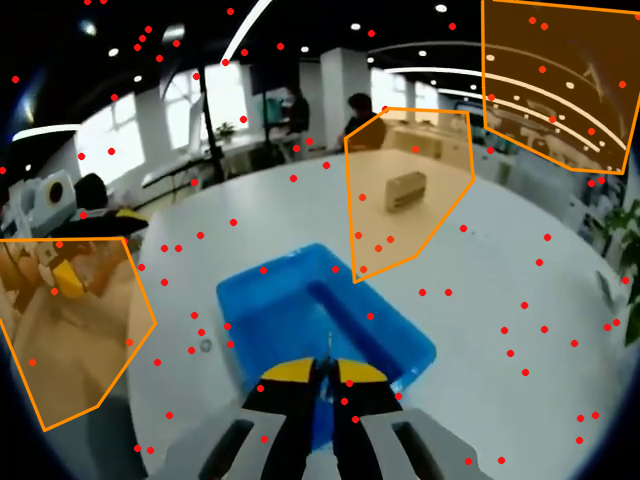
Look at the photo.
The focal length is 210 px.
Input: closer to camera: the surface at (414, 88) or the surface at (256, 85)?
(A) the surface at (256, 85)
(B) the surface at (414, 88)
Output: A
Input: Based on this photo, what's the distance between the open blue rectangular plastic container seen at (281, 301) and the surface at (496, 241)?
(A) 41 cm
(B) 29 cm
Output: A
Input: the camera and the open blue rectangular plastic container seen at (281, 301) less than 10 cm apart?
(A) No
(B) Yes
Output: A
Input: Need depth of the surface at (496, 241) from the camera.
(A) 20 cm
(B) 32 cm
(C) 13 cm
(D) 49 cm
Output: B
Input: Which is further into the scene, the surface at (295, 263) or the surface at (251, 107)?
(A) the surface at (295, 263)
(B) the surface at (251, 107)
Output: B
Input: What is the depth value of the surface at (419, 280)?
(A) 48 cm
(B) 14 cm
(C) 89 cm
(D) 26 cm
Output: D
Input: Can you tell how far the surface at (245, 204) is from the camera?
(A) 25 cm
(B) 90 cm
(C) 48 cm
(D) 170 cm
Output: C
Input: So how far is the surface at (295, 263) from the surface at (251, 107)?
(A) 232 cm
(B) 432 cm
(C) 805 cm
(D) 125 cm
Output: B
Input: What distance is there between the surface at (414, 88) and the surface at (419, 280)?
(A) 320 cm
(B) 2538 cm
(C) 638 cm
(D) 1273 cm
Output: C
